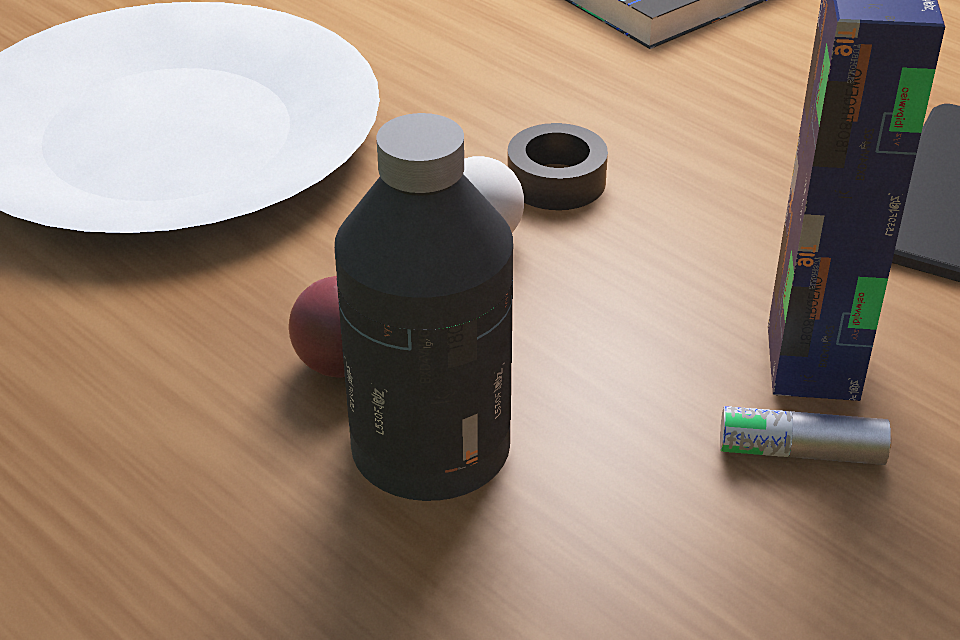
The bottle at pixel 426,318 has a depth from the camera of 50.5 centimeters.
The direct distance between the battery at pixel 805,435 and the bottle at pixel 426,318 works out to 16.7 centimeters.
Of the battery at pixel 805,435 and the plate at pixel 175,115, the one in front from the camera's view is the battery.
The spot at 947,357 lies at roughly 62.9 centimeters from the camera.
